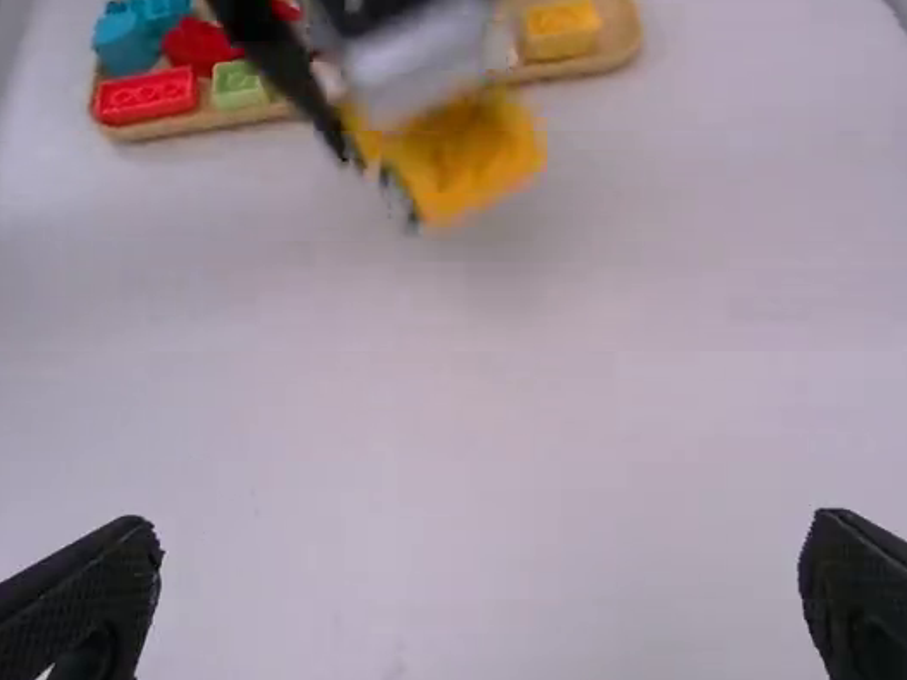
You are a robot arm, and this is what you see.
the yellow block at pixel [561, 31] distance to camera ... 44.0 cm
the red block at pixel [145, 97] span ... 7.0 cm
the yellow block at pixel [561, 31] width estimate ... 5.5 cm
